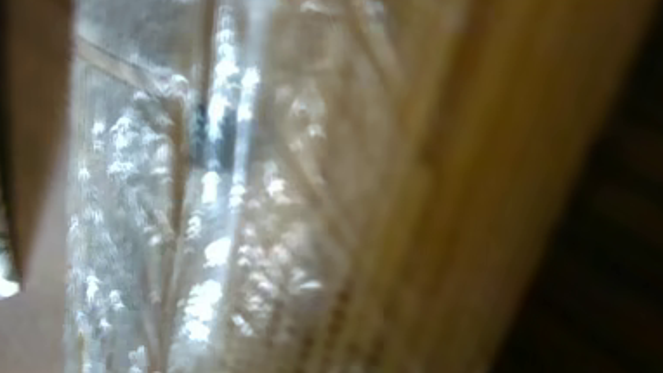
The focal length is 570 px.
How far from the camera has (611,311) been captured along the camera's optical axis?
78 millimetres

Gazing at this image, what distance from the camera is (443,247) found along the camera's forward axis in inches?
2.61

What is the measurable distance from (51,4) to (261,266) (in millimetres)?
125

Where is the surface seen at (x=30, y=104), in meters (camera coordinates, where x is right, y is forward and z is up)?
(-0.095, 0.171, 0.026)

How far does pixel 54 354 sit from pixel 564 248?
6.93 inches

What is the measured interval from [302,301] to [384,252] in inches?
0.47

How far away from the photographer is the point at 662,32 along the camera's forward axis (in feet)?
0.235

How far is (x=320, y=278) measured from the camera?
6.8 centimetres

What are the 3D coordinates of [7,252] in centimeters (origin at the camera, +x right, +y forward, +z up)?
(-11.7, 19.1, -2.4)

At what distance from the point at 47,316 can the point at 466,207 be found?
17.3cm

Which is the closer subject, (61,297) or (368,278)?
(368,278)

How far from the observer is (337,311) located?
0.068 m

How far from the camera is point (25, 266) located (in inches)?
7.53

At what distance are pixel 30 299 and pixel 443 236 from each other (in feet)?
0.589

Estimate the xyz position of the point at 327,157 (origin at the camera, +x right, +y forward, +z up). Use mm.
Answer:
(-1, 66, 3)

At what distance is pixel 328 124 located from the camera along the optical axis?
0.215 ft

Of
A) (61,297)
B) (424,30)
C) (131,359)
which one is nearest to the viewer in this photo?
(424,30)

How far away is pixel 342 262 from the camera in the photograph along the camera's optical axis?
0.067 meters

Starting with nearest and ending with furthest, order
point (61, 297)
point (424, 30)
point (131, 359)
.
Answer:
point (424, 30) < point (131, 359) < point (61, 297)

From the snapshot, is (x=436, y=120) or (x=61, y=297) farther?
(x=61, y=297)

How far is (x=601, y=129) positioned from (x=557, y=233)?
1.5 cm

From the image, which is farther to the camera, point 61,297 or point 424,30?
point 61,297

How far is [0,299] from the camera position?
8.27 inches
